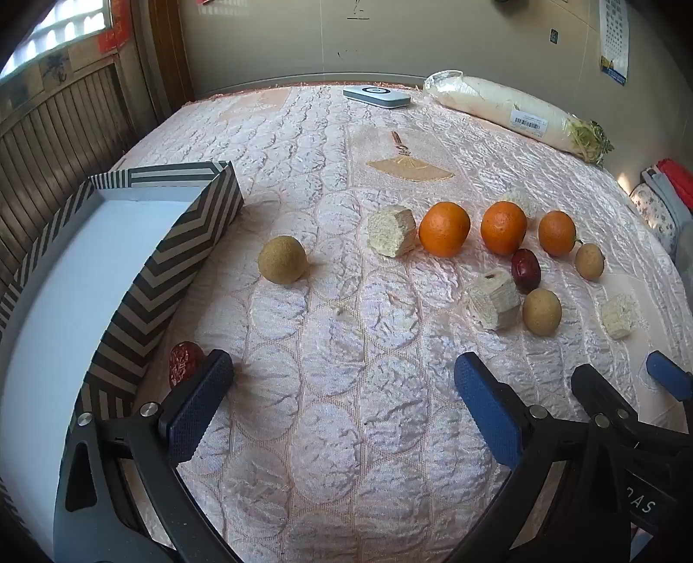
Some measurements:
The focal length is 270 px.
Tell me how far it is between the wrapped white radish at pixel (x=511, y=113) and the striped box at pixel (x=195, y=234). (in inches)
16.2
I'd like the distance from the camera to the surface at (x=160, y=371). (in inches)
4.2
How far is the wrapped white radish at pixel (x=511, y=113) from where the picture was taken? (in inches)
10.5
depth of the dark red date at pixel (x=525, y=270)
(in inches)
4.9
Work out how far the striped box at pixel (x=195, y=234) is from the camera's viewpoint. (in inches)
5.1
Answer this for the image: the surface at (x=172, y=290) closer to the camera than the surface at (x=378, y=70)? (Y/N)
Y
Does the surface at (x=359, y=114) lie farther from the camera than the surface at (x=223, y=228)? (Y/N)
Y
